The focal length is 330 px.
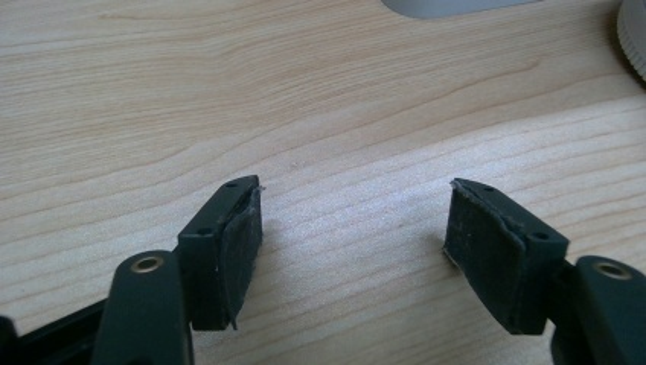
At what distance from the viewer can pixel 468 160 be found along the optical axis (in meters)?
0.12

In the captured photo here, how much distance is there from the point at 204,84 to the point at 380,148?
0.08 meters

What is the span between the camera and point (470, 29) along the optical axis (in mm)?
163

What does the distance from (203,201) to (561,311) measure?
0.339 feet

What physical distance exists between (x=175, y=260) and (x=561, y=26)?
7.97 inches

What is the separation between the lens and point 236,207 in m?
0.08

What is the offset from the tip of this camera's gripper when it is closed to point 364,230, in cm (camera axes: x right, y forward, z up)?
(0.4, -0.3, -0.8)

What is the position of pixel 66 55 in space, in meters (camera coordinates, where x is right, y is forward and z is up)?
(-0.119, 0.152, 0.059)

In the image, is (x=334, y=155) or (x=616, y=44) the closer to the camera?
(x=334, y=155)

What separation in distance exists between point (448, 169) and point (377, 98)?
0.141 ft

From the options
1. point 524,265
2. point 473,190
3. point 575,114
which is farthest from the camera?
point 575,114

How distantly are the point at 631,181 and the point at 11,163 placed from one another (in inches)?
8.99

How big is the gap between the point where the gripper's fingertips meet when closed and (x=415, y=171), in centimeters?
2.8

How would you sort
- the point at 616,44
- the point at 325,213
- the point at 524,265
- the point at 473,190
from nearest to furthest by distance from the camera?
the point at 524,265 → the point at 473,190 → the point at 325,213 → the point at 616,44

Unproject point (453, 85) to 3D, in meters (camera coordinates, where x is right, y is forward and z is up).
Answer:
(0.057, 0.144, 0.042)

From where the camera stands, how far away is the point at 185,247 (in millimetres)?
66

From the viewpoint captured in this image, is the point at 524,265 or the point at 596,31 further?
the point at 596,31

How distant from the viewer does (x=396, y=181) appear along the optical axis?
0.392 ft

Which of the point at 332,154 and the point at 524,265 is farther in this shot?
the point at 332,154

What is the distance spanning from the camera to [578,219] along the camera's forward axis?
112 mm

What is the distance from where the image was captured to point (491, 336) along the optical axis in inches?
3.70

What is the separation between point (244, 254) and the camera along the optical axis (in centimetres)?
8.0

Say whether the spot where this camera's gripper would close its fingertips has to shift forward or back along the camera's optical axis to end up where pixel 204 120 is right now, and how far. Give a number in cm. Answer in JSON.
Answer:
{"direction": "forward", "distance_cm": 2.0}

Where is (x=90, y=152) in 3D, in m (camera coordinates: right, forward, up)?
(-0.089, 0.125, 0.011)

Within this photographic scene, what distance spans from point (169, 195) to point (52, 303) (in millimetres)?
45

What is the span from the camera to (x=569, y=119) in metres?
0.13

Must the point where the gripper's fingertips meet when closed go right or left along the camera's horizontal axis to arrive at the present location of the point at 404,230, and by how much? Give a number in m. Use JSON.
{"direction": "right", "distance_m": 0.017}
